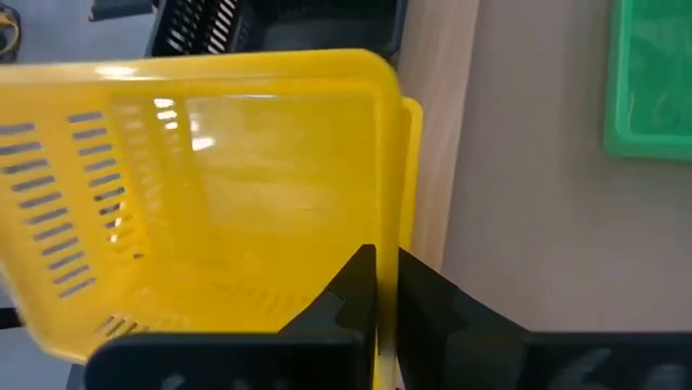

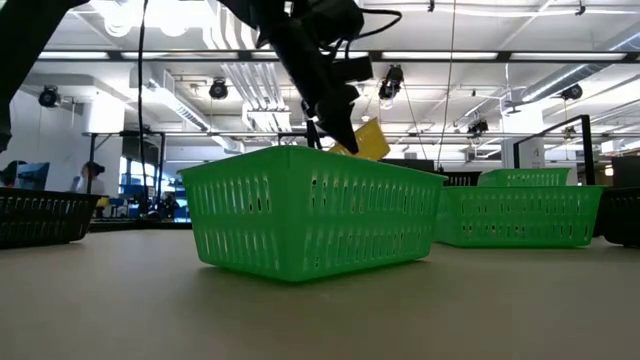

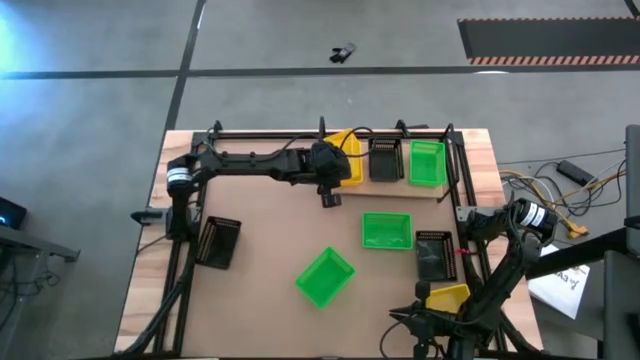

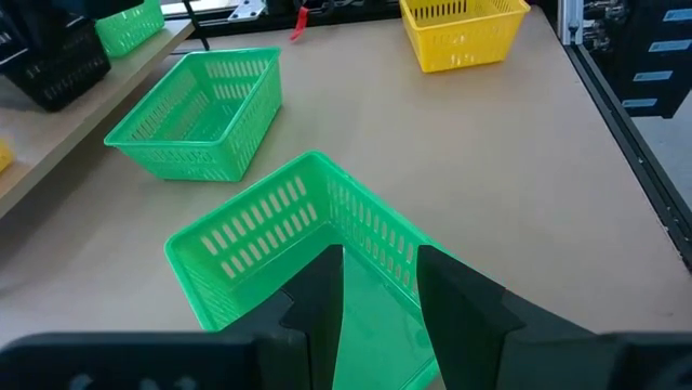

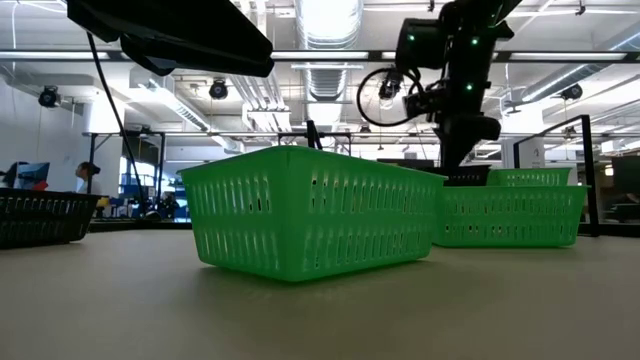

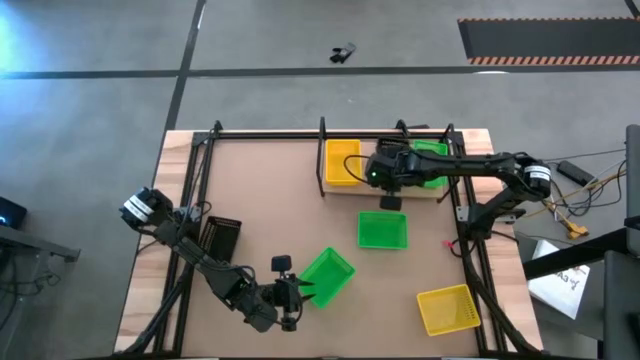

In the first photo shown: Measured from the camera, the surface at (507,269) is 8.8 in away.
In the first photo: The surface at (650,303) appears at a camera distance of 7.7 in.
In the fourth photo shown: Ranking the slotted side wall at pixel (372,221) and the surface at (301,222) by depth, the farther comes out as the surface at (301,222).
